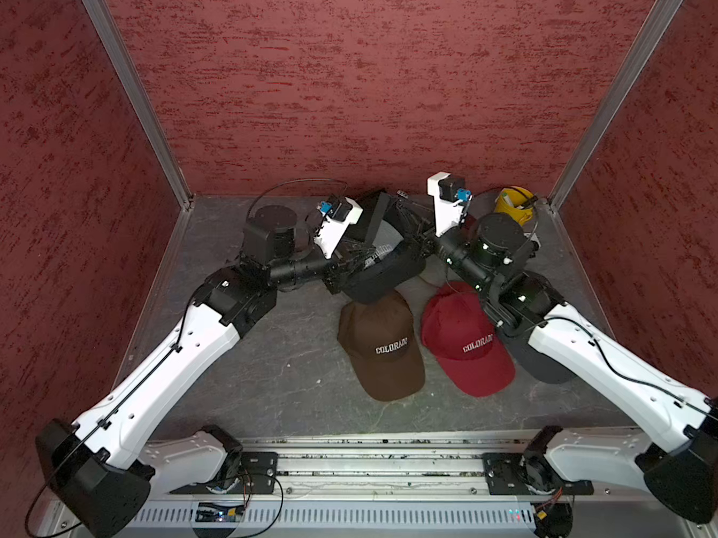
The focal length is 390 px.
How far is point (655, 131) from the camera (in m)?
0.86
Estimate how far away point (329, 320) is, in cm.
96.7
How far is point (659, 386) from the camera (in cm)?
43.3
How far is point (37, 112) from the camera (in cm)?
68.7
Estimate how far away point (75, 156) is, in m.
0.78
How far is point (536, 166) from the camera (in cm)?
117.1
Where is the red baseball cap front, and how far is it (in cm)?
(461, 337), 85.6 cm
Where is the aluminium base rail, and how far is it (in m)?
(367, 467), 0.770 m
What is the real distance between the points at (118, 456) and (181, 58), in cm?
84.9
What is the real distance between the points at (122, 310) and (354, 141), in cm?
73.8
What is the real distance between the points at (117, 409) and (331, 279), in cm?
30.5
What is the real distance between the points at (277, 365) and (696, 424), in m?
0.73
